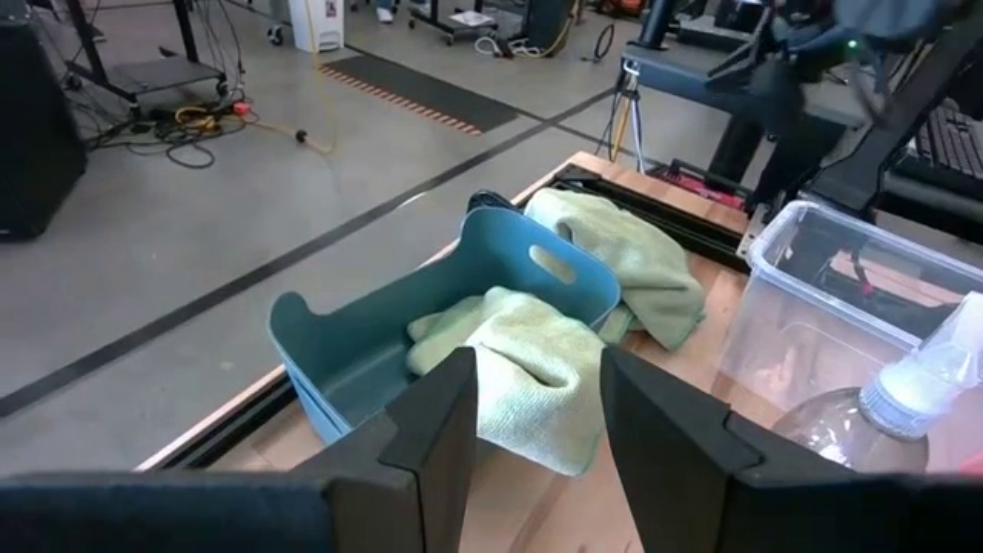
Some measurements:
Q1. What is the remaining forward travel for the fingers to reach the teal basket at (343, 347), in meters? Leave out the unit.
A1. 0.318

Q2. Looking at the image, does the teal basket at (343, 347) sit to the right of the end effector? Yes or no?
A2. No

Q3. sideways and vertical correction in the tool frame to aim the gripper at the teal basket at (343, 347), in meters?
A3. 0.154 to the left, 0.162 down

